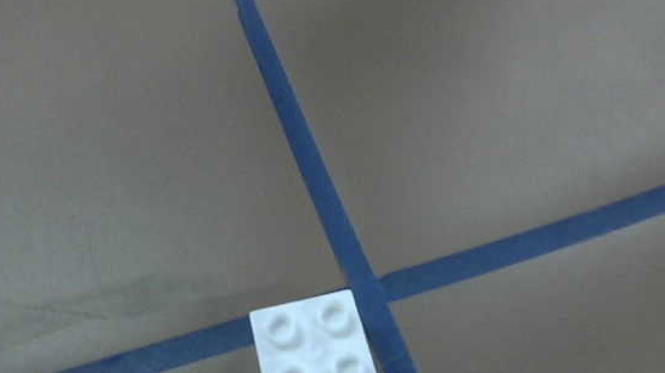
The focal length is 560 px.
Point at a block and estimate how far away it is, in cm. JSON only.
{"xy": [317, 372], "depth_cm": 16.0}
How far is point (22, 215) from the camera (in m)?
0.215
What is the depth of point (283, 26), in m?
0.262
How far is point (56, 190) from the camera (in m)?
0.221
